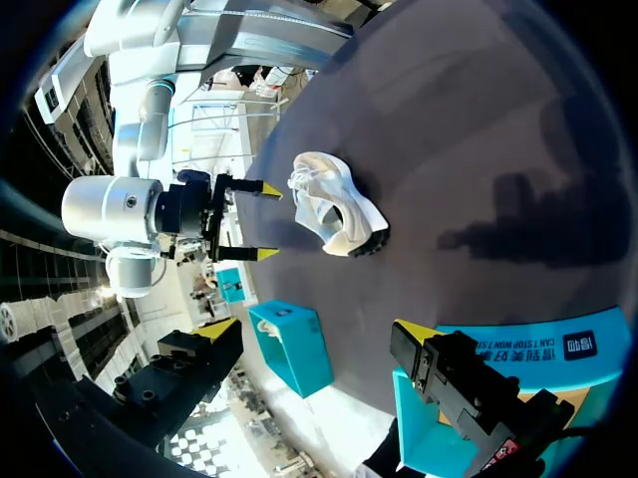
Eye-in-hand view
i need the depth for the white shoe @ 333,218 433 millimeters.
Would the white shoe @ 333,218 go between two walls 200 millimeters apart? Yes.
